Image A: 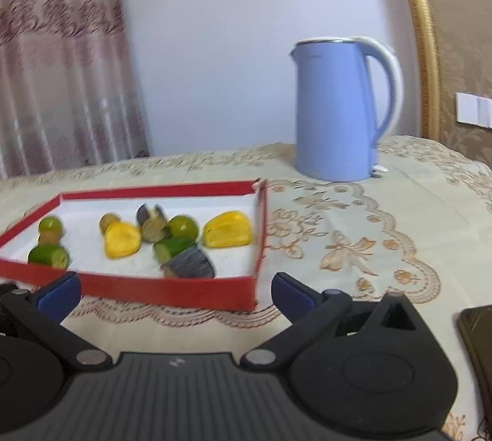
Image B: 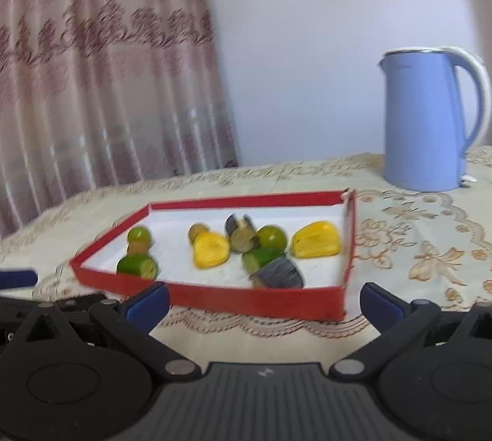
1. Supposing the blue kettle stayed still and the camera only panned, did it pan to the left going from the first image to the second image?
yes
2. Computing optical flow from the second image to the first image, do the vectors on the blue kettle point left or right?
left
